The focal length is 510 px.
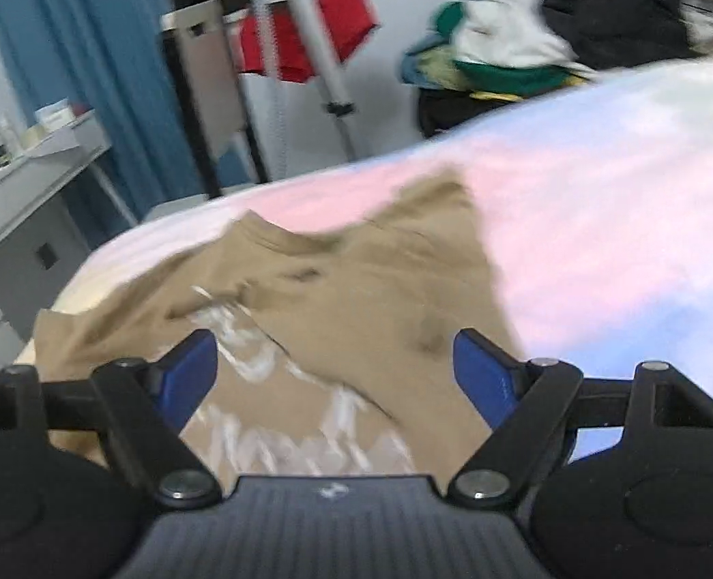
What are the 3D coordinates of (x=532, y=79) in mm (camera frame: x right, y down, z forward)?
(413, -472, 1047)

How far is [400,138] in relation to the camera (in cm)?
168.4

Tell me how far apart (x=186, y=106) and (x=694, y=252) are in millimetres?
942

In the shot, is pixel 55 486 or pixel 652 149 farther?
pixel 652 149

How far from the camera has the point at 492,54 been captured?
1.061 meters

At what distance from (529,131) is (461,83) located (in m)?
0.735

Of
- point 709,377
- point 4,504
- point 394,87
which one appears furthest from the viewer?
point 394,87

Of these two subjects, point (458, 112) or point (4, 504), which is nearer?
point (4, 504)

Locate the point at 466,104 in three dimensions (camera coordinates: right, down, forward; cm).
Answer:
(27.9, -45.6, 118.8)

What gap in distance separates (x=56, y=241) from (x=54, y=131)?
1.750 ft

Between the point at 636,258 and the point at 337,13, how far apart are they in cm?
108.7

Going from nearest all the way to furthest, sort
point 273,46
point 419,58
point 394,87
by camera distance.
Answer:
1. point 273,46
2. point 419,58
3. point 394,87

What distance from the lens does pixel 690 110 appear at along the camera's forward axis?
1.579ft

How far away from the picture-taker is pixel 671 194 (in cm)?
40.5

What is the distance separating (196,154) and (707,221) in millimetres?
951

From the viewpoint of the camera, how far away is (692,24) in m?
0.956

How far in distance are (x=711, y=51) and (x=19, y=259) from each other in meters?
2.331

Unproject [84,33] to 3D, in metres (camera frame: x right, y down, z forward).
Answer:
(-0.999, -0.906, 1.482)

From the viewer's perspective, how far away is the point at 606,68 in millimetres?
979

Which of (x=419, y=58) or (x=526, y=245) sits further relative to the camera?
(x=419, y=58)

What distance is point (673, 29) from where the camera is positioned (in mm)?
919

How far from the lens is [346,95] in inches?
43.31

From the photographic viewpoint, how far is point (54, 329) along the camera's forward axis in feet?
1.581
